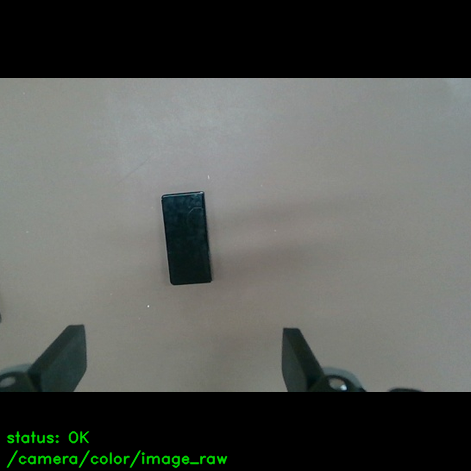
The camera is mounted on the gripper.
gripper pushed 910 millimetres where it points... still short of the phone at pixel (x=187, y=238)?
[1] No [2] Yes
[1]
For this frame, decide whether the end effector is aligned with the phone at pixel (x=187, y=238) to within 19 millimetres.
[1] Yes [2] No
[2]
